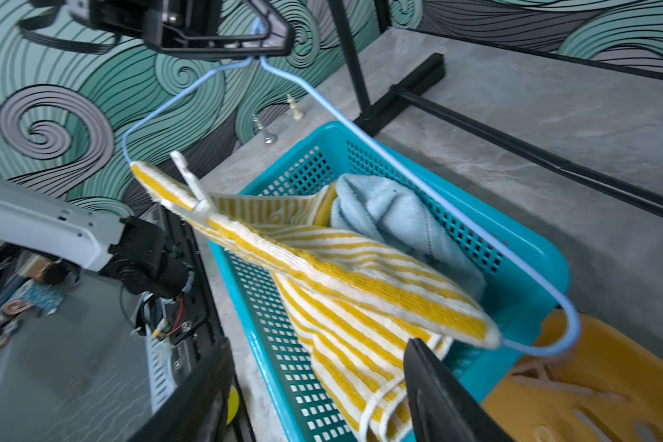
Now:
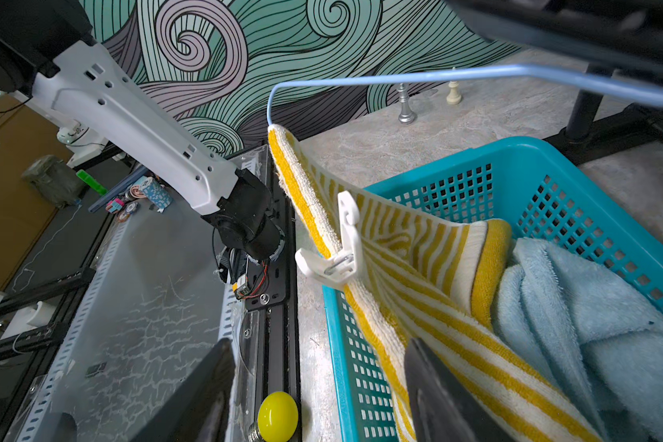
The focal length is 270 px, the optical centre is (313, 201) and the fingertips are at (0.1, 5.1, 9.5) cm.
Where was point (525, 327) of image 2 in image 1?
[344, 224]
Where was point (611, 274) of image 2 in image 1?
[382, 178]
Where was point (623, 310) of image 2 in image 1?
[386, 192]
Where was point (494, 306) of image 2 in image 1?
[329, 223]
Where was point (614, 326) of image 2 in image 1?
[383, 201]
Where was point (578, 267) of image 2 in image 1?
[364, 181]
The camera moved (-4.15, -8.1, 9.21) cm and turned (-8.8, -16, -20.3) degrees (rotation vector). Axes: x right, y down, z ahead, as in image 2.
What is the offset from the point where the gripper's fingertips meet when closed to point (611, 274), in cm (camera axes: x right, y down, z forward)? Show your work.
Match in image 1: (382, 178)
Lens distortion: small
With the camera's turn undone = (382, 178) rotated by (8.8, 16, 20.3) degrees = (484, 174)
Disparity in x = 484 - 611 = -127 px
Pixels from centre = 484 - 313 = 171 px
Depth = (focal length * move right - pixels from centre * move ahead) / disparity = (270 * (-4.15) - 171 * 9.21) / (-127) = (-1120.5 - 1574.91) / (-127) = -2695.41 / (-127) = 21.2 cm
Right of the camera: about 23.5 cm
Down from the camera: about 5.4 cm
Offset = (right, down, depth) - fingertips = (23.5, 5.4, 21.2) - (0.1, 5.1, 9.5) = (23.4, 0.3, 11.7) cm
Between the fingers? no
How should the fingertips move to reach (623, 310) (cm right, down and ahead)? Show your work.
Match in image 1: (386, 192)
Lens distortion: small
With the camera's turn undone = (386, 192) rotated by (8.8, 16, 20.3) degrees = (482, 191)
Disparity in x = 482 - 623 = -141 px
Pixels from centre = 482 - 313 = 169 px
Depth = (focal length * move right - pixels from centre * move ahead) / disparity = (270 * (-4.15) - 169 * 9.21) / (-141) = (-1120.5 - 1556.49) / (-141) = -2676.99 / (-141) = 19.0 cm
Right of the camera: about 21.9 cm
Down from the camera: about 7.3 cm
Offset = (right, down, depth) - fingertips = (21.9, 7.3, 19.0) - (0.1, 5.1, 9.5) = (21.8, 2.2, 9.5) cm
Between the fingers? no
